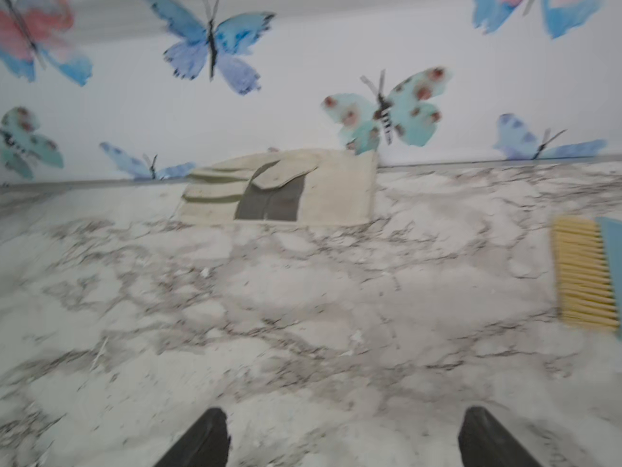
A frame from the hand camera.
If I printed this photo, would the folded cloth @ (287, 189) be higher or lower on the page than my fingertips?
higher

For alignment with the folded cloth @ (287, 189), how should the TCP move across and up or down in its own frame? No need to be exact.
left 0.07 m, then down 0.04 m

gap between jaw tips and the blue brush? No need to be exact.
roughly 0.30 m

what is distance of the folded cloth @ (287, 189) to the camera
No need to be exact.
roughly 0.42 m

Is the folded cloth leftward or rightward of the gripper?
left

